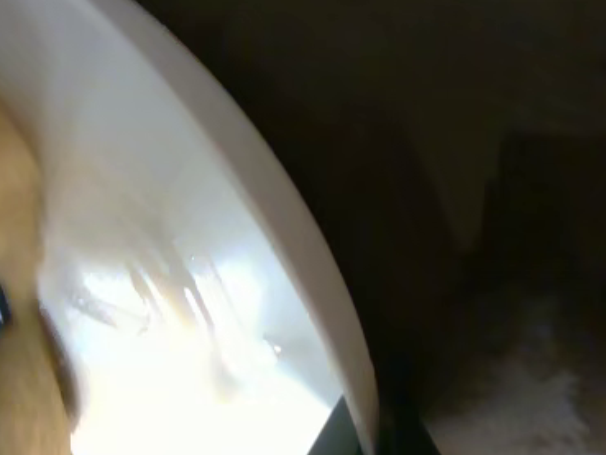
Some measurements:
The spot at pixel column 204, row 166 appears at a camera distance of 101 millimetres.
Judging by eye, the spot at pixel column 28, row 109 is 121 millimetres from the camera.
Along the camera's viewing axis, the spot at pixel column 376, row 178 is 85 millimetres out.
In this image, the depth of the spot at pixel column 465, row 130 is roughly 74 millimetres.
In camera coordinates, the spot at pixel column 296, row 84 has a depth of 87 millimetres.
